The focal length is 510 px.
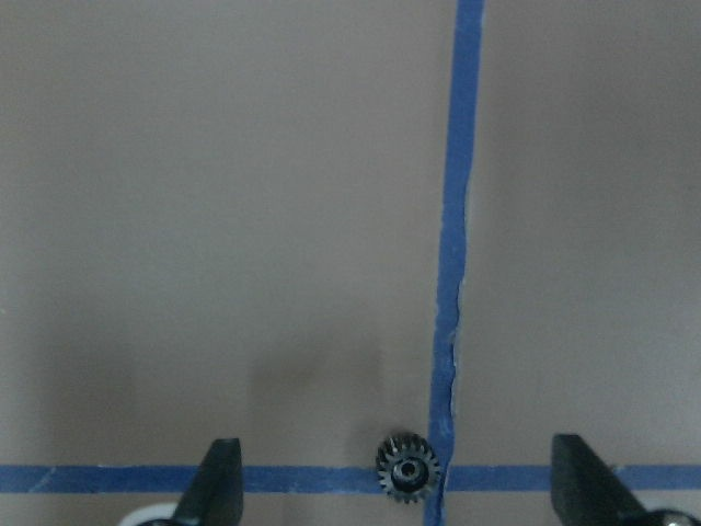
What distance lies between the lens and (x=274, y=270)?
16.6 centimetres

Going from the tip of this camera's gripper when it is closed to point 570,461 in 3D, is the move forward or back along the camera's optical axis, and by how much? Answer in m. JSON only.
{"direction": "back", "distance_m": 0.028}

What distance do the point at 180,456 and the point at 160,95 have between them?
0.118 metres

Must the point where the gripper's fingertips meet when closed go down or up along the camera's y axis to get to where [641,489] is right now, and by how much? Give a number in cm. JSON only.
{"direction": "down", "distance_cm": 2.2}

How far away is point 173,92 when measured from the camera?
0.161 m

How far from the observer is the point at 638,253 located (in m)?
0.173

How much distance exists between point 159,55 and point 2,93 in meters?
0.050

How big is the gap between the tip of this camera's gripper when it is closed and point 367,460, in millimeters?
17

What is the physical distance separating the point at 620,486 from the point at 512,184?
0.094 m

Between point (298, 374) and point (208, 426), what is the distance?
0.113 ft

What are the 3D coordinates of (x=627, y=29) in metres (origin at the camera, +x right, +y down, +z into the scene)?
(0.091, -0.078, 0.168)

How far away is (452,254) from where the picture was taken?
16.9cm

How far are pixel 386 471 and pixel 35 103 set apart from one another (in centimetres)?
16.4

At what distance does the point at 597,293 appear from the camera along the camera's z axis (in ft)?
0.567

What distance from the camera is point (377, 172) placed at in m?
0.166

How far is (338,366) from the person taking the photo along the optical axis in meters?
0.170

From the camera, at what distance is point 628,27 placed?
0.168 meters

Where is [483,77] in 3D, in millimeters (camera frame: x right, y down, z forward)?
(42, -61, 166)

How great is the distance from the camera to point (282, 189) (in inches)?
6.49

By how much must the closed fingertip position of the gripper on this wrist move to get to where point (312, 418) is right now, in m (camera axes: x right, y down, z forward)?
(-0.026, -0.006, 0.010)

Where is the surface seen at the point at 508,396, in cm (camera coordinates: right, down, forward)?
(5.3, 4.5, 17.3)

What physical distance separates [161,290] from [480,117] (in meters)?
0.118
